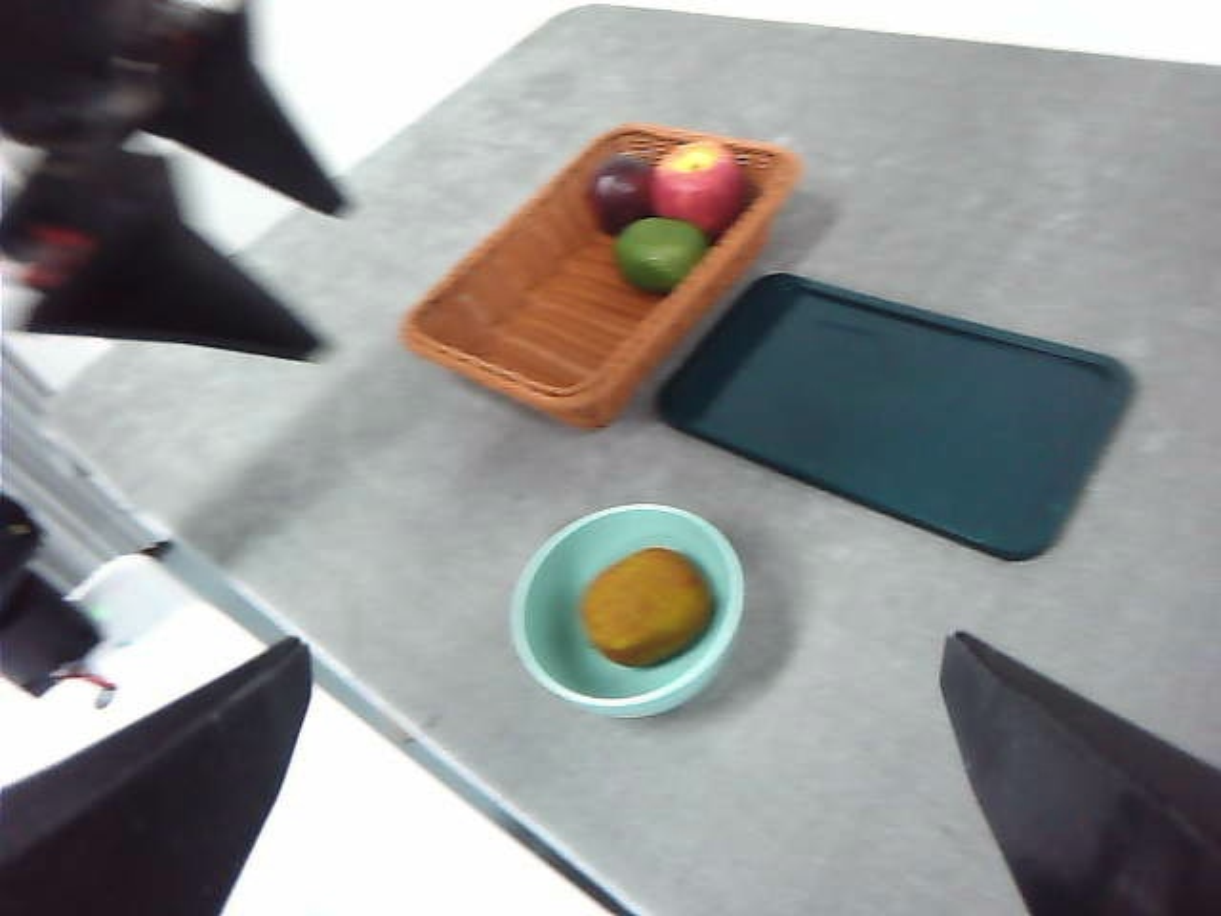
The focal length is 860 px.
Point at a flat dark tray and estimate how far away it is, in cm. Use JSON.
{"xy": [897, 407], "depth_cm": 55.5}
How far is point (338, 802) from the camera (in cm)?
47.4
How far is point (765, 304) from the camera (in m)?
0.645
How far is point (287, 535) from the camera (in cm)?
60.8
